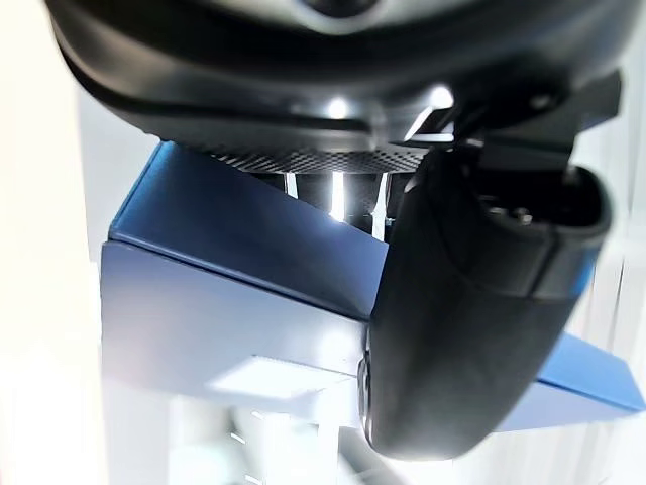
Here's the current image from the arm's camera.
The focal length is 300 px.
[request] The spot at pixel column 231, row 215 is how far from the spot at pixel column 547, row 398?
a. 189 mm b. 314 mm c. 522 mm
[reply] a
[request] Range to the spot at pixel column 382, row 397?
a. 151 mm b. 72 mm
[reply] b
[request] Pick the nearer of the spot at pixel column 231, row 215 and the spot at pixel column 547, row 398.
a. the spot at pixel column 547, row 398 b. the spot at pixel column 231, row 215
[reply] b
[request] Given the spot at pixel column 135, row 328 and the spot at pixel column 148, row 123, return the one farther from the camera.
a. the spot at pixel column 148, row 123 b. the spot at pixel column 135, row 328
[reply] b
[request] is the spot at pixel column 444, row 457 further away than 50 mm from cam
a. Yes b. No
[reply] a
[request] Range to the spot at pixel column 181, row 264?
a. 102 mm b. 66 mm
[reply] b
